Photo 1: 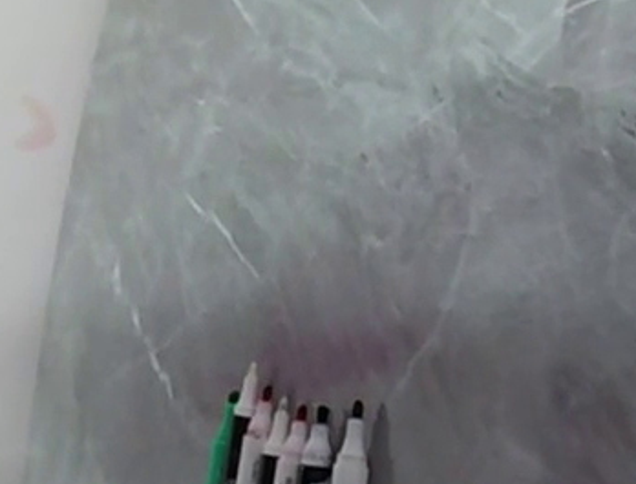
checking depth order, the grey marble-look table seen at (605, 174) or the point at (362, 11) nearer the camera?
grey marble-look table seen at (605, 174)
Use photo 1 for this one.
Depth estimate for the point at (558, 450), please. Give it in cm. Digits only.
23.9
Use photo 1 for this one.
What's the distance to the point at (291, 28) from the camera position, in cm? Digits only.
44.1
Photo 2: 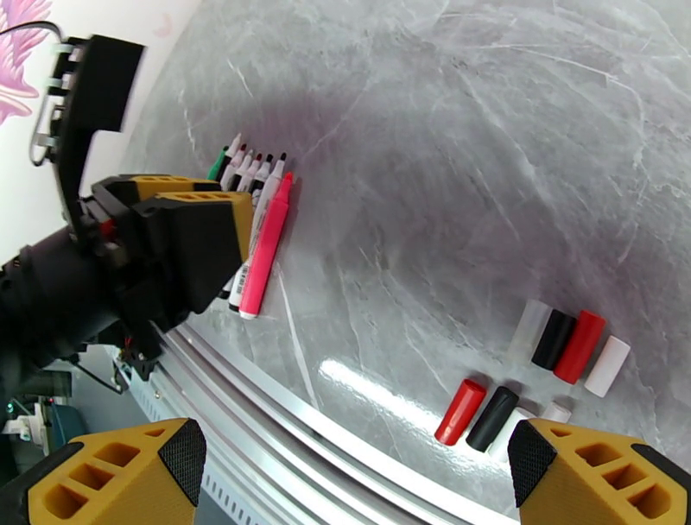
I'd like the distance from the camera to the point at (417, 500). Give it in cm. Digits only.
20.2
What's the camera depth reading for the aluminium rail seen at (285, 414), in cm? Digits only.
26.7
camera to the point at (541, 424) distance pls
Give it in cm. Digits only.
8.1
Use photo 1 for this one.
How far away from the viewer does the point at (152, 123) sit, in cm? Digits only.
58.2
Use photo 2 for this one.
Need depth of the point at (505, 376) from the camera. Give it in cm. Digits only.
19.0
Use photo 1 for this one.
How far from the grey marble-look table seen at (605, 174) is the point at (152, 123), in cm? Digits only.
40.5
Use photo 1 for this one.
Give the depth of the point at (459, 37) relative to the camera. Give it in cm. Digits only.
32.5
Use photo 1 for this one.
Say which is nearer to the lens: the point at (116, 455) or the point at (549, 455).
point at (549, 455)
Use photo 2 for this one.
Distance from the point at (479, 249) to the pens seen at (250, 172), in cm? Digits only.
20.9
